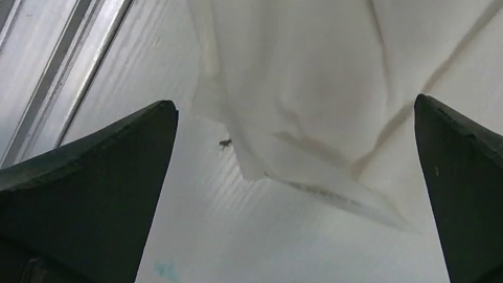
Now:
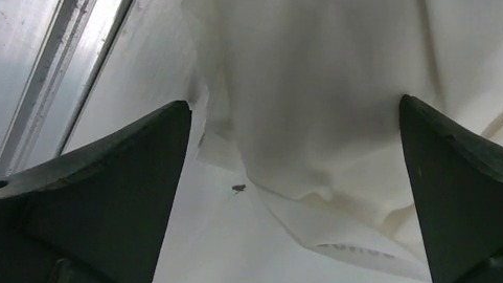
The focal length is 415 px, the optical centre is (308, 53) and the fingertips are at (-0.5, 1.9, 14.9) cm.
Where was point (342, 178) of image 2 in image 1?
[310, 123]
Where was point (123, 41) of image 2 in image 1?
[135, 9]
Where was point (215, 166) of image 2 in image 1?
[206, 118]
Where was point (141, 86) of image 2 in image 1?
[148, 47]
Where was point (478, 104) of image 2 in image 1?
[417, 63]
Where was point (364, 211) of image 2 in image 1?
[331, 154]
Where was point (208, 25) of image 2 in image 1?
out of view
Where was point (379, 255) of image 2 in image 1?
[347, 200]
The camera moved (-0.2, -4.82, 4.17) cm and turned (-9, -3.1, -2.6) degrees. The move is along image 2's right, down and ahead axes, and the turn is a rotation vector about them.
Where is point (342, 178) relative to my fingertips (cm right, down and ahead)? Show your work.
In image 1: (310, 123)
Lens distortion: small
With the camera's turn undone = (310, 123) rotated by (9, 3.1, 2.6) degrees = (331, 58)
Disparity in y = 58 - 178 = -120 px
Pixels from centre = 58 - 53 = 5 px
Depth = (focal length * move down - pixels from centre * move ahead) / disparity = (415 * (-4.82) - 5 * 4.17) / (-120) = (-2000.3 - 20.85) / (-120) = -2021.15 / (-120) = 16.8 cm
Right of the camera = (x - centre x) * depth / focal length = (342 - 308) * 16.8 / 415 = 1.4 cm
Down from the camera = (y - centre y) * depth / focal length = (178 - 53) * 16.8 / 415 = 5.1 cm
Offset = (right, down, depth) - fingertips = (1.4, 5.1, 16.8) - (-0.5, 1.9, 14.9) = (1.9, 3.2, 1.9) cm
Between the fingers? no
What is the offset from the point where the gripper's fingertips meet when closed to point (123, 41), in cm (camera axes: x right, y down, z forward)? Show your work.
In image 1: (135, 9)
Lens distortion: small
With the camera's turn undone = (135, 9) rotated by (9, 3.1, 2.6) degrees = (160, -64)
Disparity in y = -64 - 41 = -105 px
Pixels from centre = -64 - 53 = -117 px
Depth = (focal length * move down - pixels from centre * move ahead) / disparity = (415 * (-4.82) - (-117) * 4.17) / (-105) = (-2000.3 - (-487.89)) / (-105) = -1512.41 / (-105) = 14.4 cm
Right of the camera = (x - centre x) * depth / focal length = (123 - 308) * 14.4 / 415 = -6.4 cm
Down from the camera = (y - centre y) * depth / focal length = (41 - 53) * 14.4 / 415 = -0.4 cm
Offset = (right, down, depth) - fingertips = (-6.4, -0.4, 14.4) - (-0.5, 1.9, 14.9) = (-5.9, -2.3, -0.5) cm
Between the fingers? no
